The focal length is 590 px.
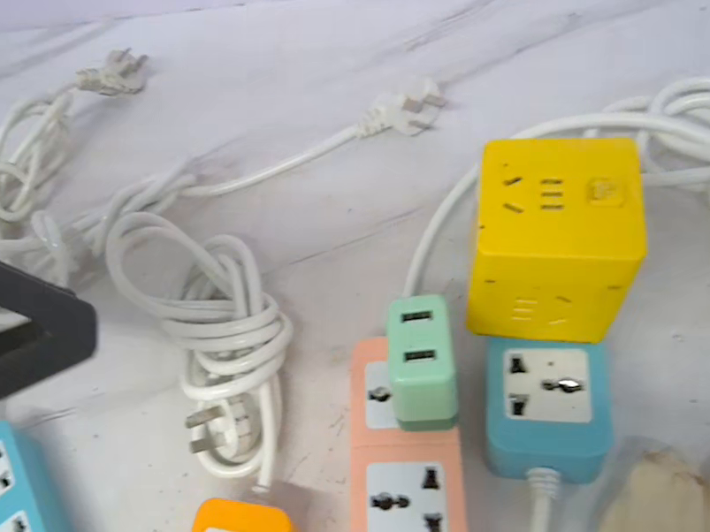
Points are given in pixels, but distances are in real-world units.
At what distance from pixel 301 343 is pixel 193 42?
33.0cm

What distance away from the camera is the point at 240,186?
1.420 ft

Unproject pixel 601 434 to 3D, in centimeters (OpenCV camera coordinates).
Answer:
(10.0, 6.8, 26.8)

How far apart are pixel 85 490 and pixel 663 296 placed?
0.33 m

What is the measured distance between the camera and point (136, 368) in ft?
1.18

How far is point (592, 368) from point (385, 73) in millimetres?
273

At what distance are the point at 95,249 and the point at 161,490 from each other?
16.9cm

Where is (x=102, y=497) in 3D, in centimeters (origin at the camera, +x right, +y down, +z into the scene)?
(-14.6, 12.4, 31.0)

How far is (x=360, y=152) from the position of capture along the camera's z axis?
1.429 ft

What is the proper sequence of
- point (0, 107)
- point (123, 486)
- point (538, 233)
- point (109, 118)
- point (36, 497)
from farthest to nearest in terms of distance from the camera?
1. point (0, 107)
2. point (109, 118)
3. point (123, 486)
4. point (36, 497)
5. point (538, 233)

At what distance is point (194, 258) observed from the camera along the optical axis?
1.214ft

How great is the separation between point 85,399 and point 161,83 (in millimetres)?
290

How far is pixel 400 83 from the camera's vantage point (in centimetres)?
46.7

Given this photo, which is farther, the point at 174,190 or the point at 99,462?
the point at 174,190

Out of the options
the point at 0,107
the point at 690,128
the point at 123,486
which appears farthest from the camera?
the point at 0,107

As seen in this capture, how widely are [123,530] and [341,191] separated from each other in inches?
9.67

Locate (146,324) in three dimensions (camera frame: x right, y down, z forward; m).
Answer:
(-0.140, 0.036, 0.377)

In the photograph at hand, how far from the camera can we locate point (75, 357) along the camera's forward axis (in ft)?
0.51

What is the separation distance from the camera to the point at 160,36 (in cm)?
57.3

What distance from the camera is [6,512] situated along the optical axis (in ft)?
0.92

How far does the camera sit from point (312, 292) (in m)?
0.37

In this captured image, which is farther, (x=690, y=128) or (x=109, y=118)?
(x=109, y=118)

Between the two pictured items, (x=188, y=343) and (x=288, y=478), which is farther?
(x=188, y=343)
